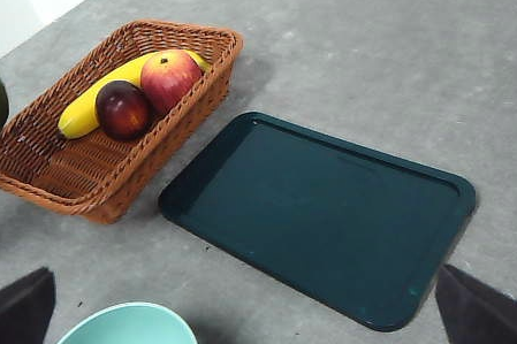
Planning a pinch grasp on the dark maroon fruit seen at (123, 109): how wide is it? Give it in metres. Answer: 0.057m
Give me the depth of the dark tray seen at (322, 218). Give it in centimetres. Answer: 47.3cm
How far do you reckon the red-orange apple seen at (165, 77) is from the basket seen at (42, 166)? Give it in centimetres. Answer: 17.9cm
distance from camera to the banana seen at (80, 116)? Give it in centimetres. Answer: 60.0cm
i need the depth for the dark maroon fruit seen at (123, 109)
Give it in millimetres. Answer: 570mm
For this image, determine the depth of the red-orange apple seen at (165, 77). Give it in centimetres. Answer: 57.9cm
